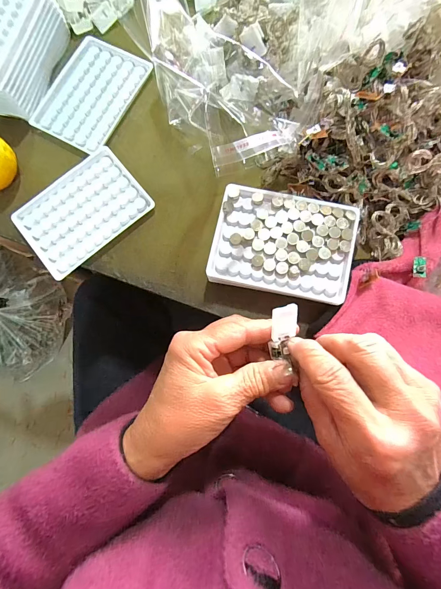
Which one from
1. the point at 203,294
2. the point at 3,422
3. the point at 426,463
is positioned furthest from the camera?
the point at 3,422

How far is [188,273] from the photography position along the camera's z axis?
31.5 cm

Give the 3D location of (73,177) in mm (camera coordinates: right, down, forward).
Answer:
(-162, -129, 335)

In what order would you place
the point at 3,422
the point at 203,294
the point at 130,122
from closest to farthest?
the point at 203,294, the point at 130,122, the point at 3,422

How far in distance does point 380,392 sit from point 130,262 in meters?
0.254

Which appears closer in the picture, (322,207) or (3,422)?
(322,207)

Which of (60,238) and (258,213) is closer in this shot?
(258,213)

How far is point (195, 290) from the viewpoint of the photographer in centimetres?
31.2

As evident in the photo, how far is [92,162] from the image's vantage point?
336 mm

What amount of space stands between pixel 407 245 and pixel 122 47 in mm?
393

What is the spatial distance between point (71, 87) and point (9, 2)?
8.7 cm

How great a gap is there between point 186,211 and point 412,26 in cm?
26.2

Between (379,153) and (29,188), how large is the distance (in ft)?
1.197

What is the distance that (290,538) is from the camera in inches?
8.73

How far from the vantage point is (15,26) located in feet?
1.029

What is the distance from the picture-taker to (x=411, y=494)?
0.178 meters

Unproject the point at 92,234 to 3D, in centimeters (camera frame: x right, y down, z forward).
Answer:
(-13.6, -6.4, 32.3)

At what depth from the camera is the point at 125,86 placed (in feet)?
1.151

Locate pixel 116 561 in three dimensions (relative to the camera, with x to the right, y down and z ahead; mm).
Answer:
(-67, 171, 195)

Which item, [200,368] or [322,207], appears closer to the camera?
[200,368]

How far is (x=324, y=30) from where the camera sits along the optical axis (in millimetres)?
301

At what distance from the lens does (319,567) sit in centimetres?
21.0

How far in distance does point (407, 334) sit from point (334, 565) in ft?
0.638
